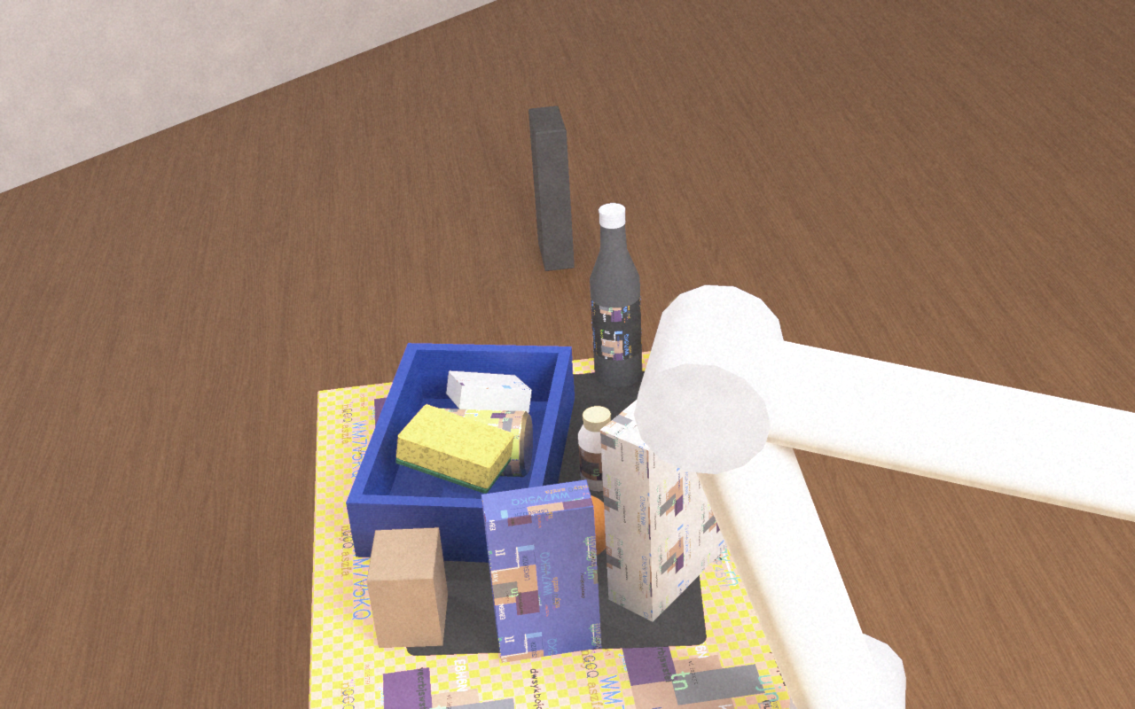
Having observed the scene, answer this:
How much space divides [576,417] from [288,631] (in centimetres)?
123.2

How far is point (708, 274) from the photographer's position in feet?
12.07

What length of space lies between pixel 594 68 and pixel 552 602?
12.667ft

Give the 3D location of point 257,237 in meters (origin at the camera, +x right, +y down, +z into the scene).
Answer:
(-0.905, -0.343, 3.993)

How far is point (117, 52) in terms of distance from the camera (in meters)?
4.45

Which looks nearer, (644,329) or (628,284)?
(628,284)

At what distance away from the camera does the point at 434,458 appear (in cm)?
143.7

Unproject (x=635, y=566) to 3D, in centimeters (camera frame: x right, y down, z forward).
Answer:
(6.6, 20.6, 132.5)

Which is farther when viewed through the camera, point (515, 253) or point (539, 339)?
point (515, 253)

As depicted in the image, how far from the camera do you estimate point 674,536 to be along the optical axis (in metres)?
1.33

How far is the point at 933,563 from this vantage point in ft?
8.87

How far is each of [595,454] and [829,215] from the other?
2.58m

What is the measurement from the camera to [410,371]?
5.299ft

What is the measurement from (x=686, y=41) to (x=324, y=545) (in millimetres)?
3947

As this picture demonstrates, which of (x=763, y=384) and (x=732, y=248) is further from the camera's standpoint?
(x=732, y=248)

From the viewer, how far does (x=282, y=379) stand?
3366 mm

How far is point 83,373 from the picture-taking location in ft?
11.28
